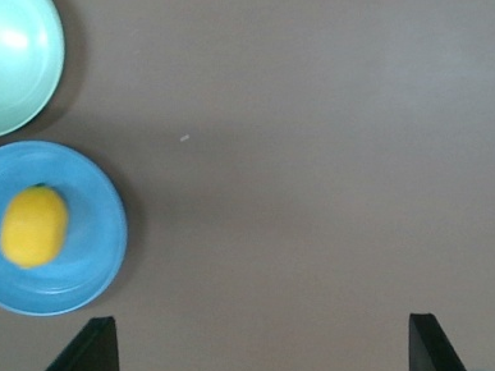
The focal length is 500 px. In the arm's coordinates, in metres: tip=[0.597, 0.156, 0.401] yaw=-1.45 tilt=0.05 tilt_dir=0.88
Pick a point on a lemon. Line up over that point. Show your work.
Lemon: pixel (33, 225)
Where the gripper would land: (296, 169)
Gap right in the picture ≈ -0.276 m
Gap up in the picture ≈ -0.052 m
Picture right, in the arm's axes = (cos(yaw), sin(yaw)) = (cos(-1.45), sin(-1.45)) = (0.121, -0.993)
Picture up, in the arm's axes = (-sin(yaw), cos(yaw)) = (0.993, 0.121)
Move = gap right * picture right + gap up * picture up = -0.276 * (0.121, -0.993) + (-0.052) * (0.993, 0.121) = (-0.085, 0.268) m
New position = tip + move = (0.597, 0.156) + (-0.085, 0.268) = (0.512, 0.424) m
Distance to move = sqrt((-0.085)^2 + 0.268^2) = 0.281 m
Lined up before moving (within 0.02 m)? 0.281 >= 0.02, so no
